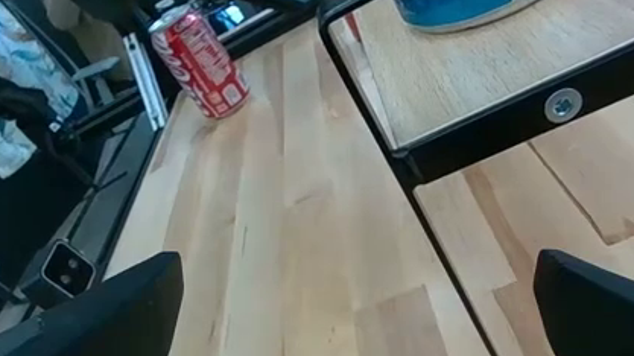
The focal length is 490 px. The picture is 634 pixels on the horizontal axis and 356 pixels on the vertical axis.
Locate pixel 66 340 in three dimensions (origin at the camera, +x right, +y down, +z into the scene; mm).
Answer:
(-34, 22, 67)

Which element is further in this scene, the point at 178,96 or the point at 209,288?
the point at 178,96

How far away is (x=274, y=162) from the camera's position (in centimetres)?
46.4

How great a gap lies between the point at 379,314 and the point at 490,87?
188 mm

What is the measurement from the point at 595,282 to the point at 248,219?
344 millimetres

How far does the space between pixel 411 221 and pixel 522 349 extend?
0.114 meters

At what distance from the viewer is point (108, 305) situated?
0.078 m

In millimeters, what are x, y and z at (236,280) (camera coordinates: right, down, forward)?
(-59, 75, 360)

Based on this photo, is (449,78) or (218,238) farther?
(218,238)

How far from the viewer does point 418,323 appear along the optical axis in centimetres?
25.7

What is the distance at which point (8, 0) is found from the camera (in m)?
3.371

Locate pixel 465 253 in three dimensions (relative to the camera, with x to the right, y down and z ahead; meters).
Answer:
(0.084, 0.042, 0.275)

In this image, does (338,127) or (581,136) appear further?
(338,127)

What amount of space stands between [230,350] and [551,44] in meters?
0.264

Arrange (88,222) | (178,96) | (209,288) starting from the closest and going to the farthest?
(209,288)
(88,222)
(178,96)

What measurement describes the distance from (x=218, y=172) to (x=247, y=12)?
1.287 ft

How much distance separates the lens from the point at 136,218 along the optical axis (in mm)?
520

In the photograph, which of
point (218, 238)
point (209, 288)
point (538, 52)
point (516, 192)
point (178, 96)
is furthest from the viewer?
point (178, 96)

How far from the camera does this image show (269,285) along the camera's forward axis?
1.108 ft

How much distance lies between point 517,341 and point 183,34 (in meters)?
0.476

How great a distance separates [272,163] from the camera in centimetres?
46.3

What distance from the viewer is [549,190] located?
0.279 m

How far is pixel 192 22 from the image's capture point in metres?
0.563
